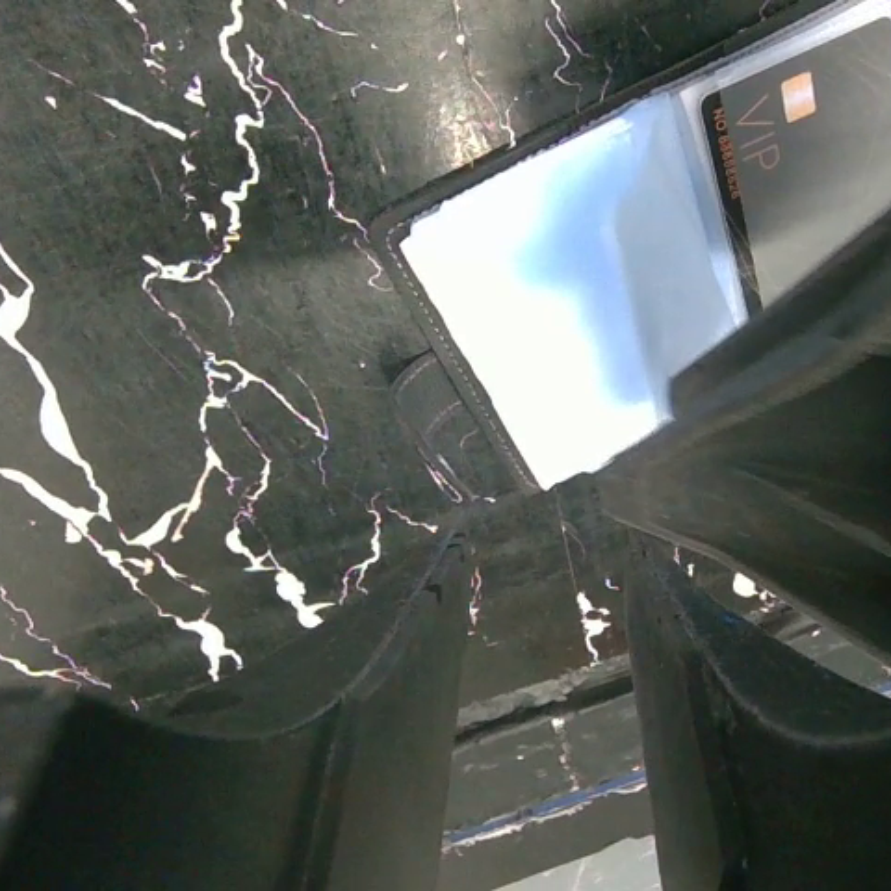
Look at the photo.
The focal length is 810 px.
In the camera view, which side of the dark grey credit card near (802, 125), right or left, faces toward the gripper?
left
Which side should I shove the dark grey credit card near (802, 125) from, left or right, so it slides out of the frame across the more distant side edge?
right
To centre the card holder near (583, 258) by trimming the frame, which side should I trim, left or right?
left
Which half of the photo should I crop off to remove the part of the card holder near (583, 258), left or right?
right
